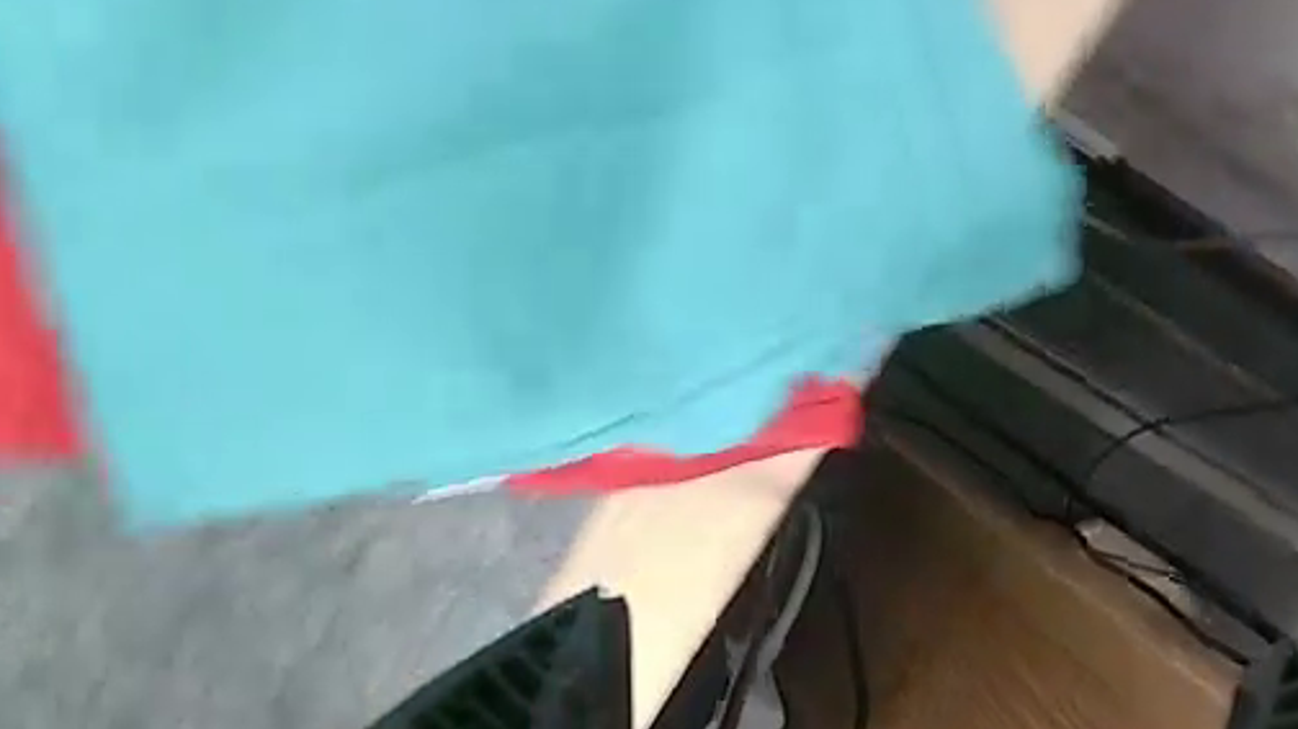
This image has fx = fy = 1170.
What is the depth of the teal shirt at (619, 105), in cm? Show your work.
True size ≈ 18.9 cm
Endpoints: (15, 183), (1006, 56)
Size in pixels = √((1006 - 15)² + (183 - 56)²) = 999 px
Distance = focal length · true size / size in pixels = 1170 · 18.9 / 999 = 22.1 cm
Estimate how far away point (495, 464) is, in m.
0.23
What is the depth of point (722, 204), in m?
0.23
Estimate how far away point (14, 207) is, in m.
0.21
